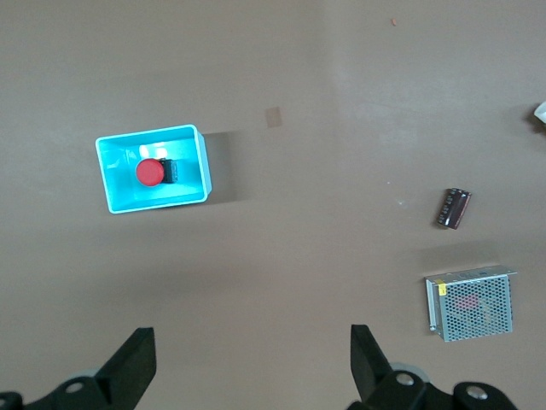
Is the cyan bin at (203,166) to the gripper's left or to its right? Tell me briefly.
My answer: left.
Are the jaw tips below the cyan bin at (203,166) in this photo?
Yes.
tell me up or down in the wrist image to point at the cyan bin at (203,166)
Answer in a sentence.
Go up.
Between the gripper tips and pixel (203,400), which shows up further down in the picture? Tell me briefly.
Pixel (203,400) is further down in the picture.
